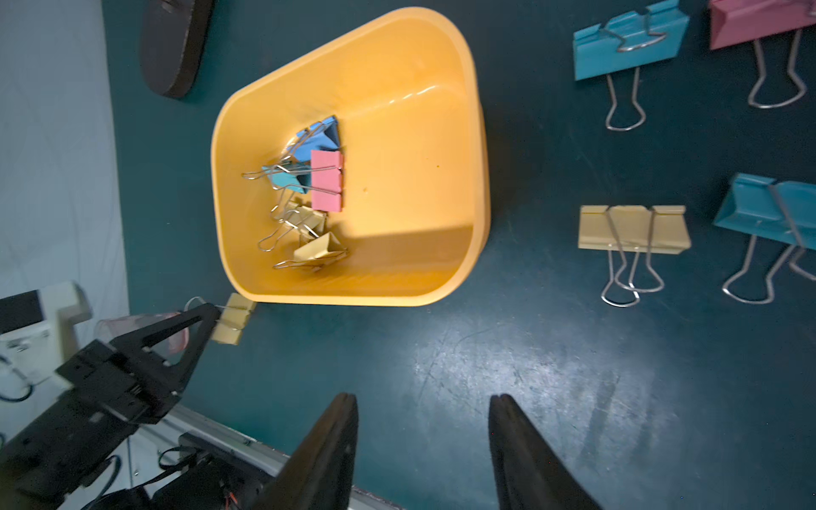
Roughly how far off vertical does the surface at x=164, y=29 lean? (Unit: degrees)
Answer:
~89°.
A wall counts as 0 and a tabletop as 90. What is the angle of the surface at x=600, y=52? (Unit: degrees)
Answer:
~46°.
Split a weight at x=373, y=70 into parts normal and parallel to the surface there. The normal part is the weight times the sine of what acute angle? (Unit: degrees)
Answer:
~4°.
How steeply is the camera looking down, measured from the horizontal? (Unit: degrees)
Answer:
~62°.
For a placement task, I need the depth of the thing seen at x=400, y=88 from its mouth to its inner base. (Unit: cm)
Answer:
~6.6 cm.
